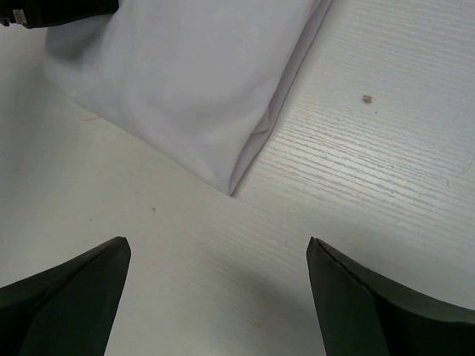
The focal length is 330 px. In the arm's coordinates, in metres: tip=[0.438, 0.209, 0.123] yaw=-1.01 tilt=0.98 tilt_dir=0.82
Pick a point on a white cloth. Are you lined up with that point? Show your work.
White cloth: at (192, 76)
Spot straight below the gripper: (276, 237)
Offset right in the image ≈ -0.050 m
Offset up in the image ≈ 0.115 m
Image right, in the arm's axes = (cos(yaw), sin(yaw)) = (cos(-1.01), sin(-1.01)) = (0.532, -0.847)
Image up, in the arm's axes = (-sin(yaw), cos(yaw)) = (0.847, 0.532)
Move = offset right × image right + offset up × image up = -0.050 × (0.532, -0.847) + 0.115 × (0.847, 0.532) = (0.071, 0.104) m
New position = tip + move = (0.438, 0.209) + (0.071, 0.104) = (0.509, 0.313) m
Distance to move = √(0.071² + 0.104²) = 0.126 m
Lined up (within 0.02 m)? 0.126 ≥ 0.02, so no
